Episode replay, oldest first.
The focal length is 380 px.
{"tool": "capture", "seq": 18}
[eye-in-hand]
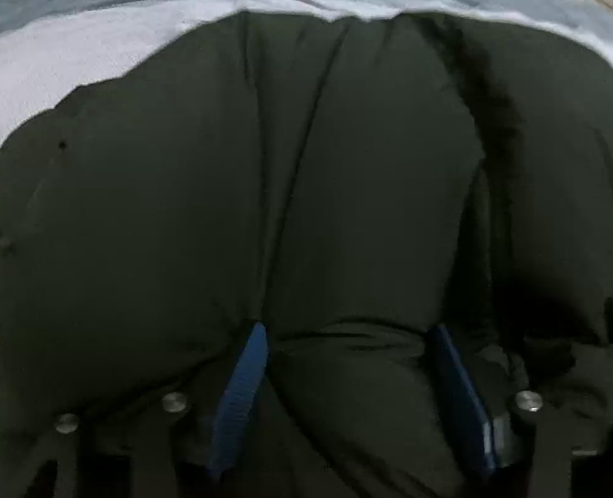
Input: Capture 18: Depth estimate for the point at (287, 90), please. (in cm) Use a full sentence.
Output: From where the picture was taken, the point at (287, 90) is about 11.6 cm away.
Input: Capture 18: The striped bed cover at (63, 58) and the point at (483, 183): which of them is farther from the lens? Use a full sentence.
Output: Of the striped bed cover at (63, 58) and the point at (483, 183), the one with the larger depth is the striped bed cover at (63, 58).
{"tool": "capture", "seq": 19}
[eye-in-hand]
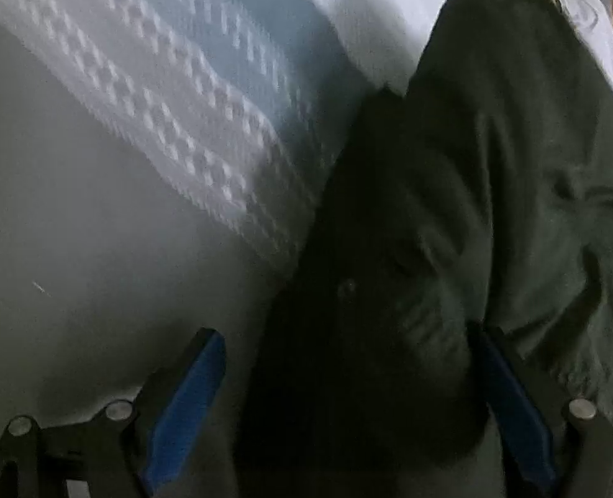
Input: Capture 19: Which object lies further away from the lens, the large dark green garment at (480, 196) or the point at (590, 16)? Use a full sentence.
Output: Ranking the large dark green garment at (480, 196) and the point at (590, 16) by depth, the farther comes out as the point at (590, 16).
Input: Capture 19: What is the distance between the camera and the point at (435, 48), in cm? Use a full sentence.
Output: The point at (435, 48) has a depth from the camera of 13.7 cm.
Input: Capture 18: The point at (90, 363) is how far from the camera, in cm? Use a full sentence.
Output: Measured from the camera, the point at (90, 363) is 7.7 cm away.
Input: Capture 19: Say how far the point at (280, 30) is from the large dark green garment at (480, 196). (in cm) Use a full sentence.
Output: The 3D distance between the point at (280, 30) and the large dark green garment at (480, 196) comes to 11.8 cm.
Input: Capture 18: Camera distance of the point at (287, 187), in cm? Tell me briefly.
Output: The point at (287, 187) sits 10.8 cm from the camera.
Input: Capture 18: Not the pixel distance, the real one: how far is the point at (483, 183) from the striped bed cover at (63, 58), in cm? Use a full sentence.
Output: As the crow flies, the point at (483, 183) to the striped bed cover at (63, 58) is 46.1 cm.
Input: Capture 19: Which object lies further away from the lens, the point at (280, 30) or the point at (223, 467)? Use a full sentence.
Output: Of the pair the point at (280, 30) and the point at (223, 467), the one farther out is the point at (280, 30).
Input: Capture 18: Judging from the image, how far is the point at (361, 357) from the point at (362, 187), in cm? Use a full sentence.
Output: The point at (361, 357) and the point at (362, 187) sit about 4.7 cm from each other.
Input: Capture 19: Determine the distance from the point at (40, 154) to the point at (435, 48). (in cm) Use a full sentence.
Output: The 3D distance between the point at (40, 154) and the point at (435, 48) comes to 15.2 cm.
